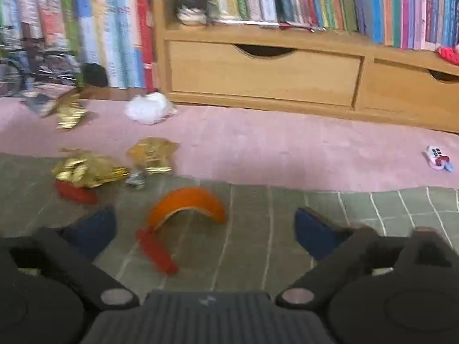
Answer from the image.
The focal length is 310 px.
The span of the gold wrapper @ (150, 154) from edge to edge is 1.5 inches.
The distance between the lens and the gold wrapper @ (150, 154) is 10.2 inches.
